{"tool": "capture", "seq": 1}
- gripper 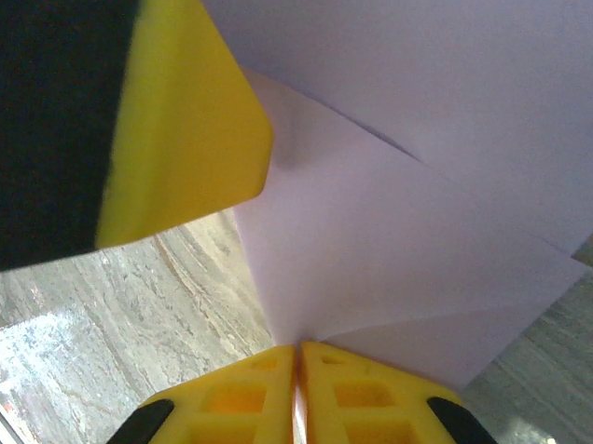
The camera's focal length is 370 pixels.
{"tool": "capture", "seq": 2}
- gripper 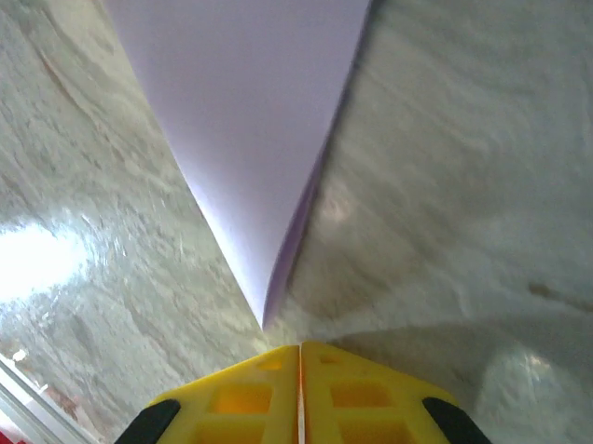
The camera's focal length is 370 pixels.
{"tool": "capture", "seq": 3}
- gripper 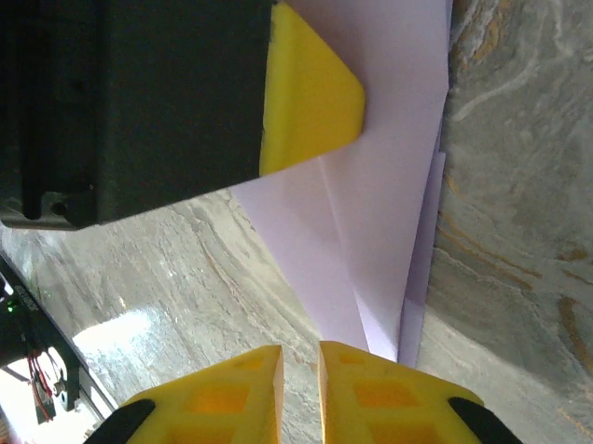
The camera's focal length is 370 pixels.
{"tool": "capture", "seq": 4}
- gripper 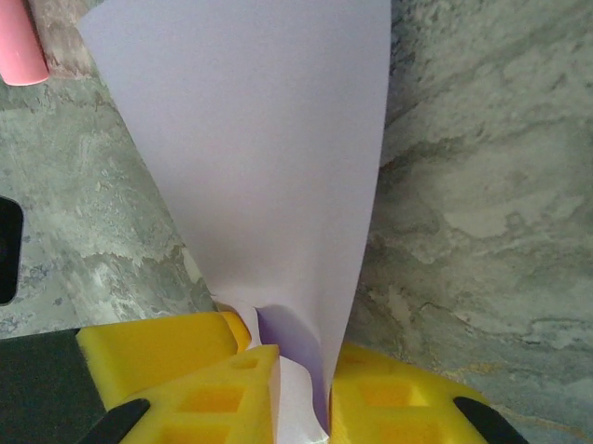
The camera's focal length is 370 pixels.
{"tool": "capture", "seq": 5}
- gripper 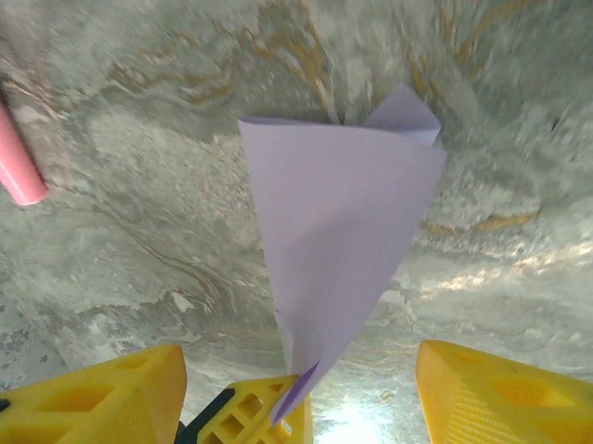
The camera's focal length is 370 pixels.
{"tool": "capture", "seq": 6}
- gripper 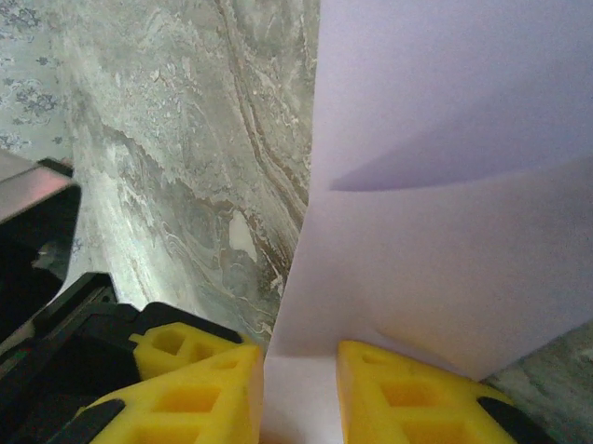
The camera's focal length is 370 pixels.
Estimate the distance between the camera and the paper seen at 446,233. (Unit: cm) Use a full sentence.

From where the picture was taken, the paper seen at 446,233 is about 7 cm away.

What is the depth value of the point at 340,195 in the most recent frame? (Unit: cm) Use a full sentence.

The distance from the camera to the point at 340,195 in the most recent frame is 9 cm.

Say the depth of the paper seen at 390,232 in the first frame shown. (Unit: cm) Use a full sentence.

Relative to the camera, the paper seen at 390,232 in the first frame shown sits at a depth of 7 cm.

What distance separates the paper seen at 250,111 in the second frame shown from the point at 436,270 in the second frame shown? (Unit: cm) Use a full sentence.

The direct distance between the paper seen at 250,111 in the second frame shown and the point at 436,270 in the second frame shown works out to 5 cm.

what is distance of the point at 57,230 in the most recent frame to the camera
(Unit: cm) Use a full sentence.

The point at 57,230 in the most recent frame has a depth from the camera of 10 cm.

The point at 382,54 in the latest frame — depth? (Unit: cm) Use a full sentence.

The camera's distance to the point at 382,54 in the latest frame comes out to 7 cm.

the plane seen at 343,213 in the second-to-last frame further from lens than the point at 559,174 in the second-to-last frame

Yes

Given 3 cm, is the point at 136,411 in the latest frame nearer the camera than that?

No

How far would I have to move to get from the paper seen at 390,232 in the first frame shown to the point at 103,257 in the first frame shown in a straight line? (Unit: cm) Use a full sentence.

As the crow flies, the paper seen at 390,232 in the first frame shown to the point at 103,257 in the first frame shown is 11 cm.

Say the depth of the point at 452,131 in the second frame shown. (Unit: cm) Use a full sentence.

The estimated depth of the point at 452,131 in the second frame shown from the camera is 6 cm.

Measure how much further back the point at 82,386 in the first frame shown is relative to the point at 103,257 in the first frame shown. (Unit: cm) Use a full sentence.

Relative to the camera, the point at 82,386 in the first frame shown is deeper than the point at 103,257 in the first frame shown by 3 cm.

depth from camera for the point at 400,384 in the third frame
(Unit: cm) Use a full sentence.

Seen from the camera, the point at 400,384 in the third frame lies at a depth of 7 cm.

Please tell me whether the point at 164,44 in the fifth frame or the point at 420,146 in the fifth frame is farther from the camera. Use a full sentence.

Comparing the point at 164,44 in the fifth frame with the point at 420,146 in the fifth frame, the object at greater depth is the point at 164,44 in the fifth frame.

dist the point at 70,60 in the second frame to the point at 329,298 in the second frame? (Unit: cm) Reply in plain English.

Straight-line distance, the point at 70,60 in the second frame to the point at 329,298 in the second frame: 9 cm.

